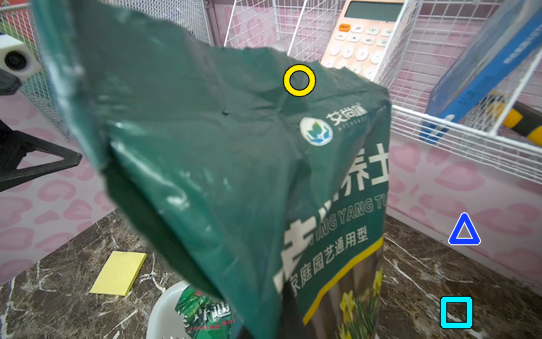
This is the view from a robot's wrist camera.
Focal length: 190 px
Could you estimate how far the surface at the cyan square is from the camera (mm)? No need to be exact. 314 mm
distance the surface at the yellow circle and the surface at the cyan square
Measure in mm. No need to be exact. 450 mm
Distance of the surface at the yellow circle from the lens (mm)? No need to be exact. 98 mm
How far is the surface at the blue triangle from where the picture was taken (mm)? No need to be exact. 387 mm
